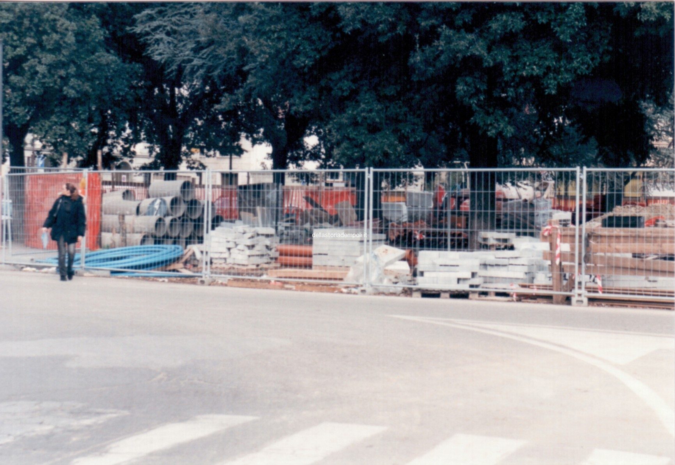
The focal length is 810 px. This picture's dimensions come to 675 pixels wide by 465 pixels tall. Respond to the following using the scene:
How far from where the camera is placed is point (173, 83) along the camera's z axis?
34.2 m

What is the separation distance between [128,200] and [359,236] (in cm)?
703

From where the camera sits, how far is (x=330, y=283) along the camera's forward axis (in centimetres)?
1476

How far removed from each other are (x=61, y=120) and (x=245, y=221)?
14.5m

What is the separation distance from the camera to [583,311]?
40.3ft

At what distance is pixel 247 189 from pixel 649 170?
7.55 meters

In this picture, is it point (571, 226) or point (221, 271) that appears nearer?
point (571, 226)

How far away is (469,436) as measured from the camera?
5.34m

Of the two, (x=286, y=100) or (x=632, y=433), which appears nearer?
(x=632, y=433)

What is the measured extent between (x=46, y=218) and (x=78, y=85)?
10.9 m

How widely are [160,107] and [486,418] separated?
31.3 m

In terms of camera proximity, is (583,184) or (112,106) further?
(112,106)

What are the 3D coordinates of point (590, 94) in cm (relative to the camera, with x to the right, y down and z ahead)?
(624, -341, 1997)

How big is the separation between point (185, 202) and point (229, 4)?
25.2 feet

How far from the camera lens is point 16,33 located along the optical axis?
2658 cm

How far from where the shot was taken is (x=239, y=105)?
31484mm

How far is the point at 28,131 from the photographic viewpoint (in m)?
29.2

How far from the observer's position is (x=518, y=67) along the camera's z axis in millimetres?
16953

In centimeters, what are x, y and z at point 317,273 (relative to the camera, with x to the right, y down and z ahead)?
(-37, 77, 1497)

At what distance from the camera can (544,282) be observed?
13531mm

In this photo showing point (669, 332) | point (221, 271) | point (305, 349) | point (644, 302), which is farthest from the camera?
point (221, 271)

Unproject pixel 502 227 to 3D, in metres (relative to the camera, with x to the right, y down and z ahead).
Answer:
(2.91, -0.09, 14.30)

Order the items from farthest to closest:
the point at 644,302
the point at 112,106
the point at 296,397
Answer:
the point at 112,106
the point at 644,302
the point at 296,397
